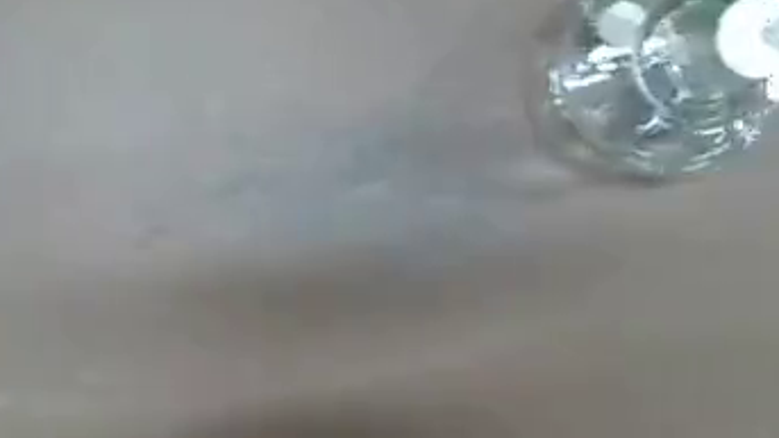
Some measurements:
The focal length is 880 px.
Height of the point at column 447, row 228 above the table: 0 cm.
